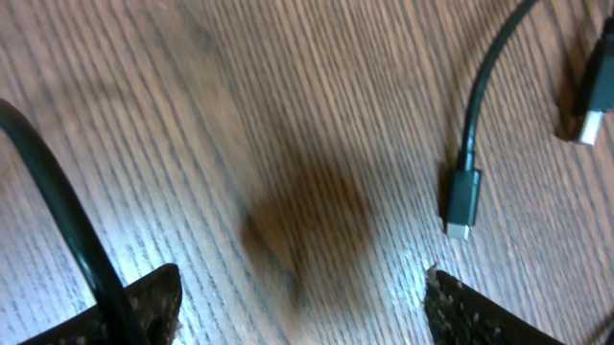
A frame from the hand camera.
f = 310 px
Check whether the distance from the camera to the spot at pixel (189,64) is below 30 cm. Yes
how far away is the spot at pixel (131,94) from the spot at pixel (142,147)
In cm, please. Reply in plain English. Measured in 3D, the distance from the spot at pixel (142,147) to the spot at pixel (131,94) is 2.1 cm.
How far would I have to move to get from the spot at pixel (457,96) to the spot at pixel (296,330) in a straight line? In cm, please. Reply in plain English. Straight-line distance, the spot at pixel (457,96) to the spot at pixel (296,330): 11.8 cm.
